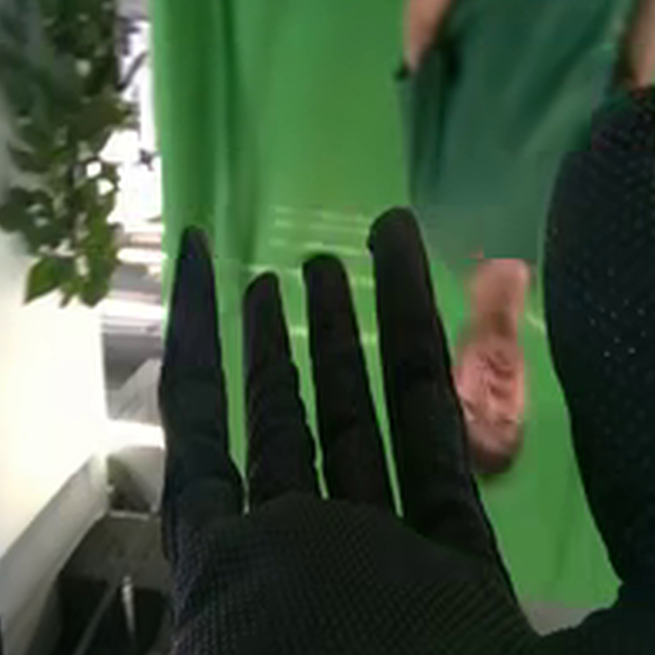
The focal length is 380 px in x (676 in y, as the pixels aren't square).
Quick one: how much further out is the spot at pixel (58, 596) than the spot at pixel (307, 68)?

About 1.79 m.

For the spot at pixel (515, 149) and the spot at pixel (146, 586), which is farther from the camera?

The spot at pixel (146, 586).

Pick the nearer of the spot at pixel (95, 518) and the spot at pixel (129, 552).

The spot at pixel (129, 552).

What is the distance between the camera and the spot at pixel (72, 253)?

About 2.45 m.

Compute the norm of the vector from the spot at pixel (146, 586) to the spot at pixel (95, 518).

About 1.53 m.

